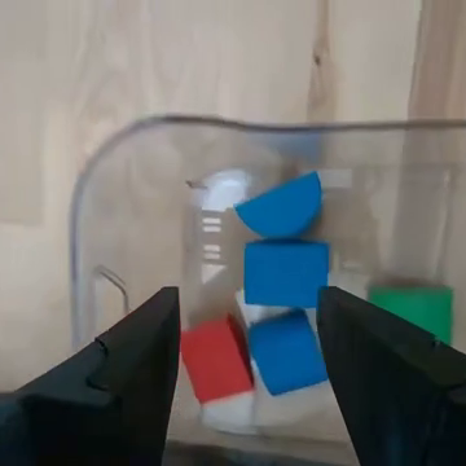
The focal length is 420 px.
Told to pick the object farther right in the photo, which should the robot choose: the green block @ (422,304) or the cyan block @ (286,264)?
The green block.
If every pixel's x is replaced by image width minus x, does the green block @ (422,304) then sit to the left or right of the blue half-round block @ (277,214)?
Left.
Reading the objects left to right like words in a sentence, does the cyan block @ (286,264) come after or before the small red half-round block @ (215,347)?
After.
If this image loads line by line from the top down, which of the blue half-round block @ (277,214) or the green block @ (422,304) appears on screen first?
The blue half-round block.
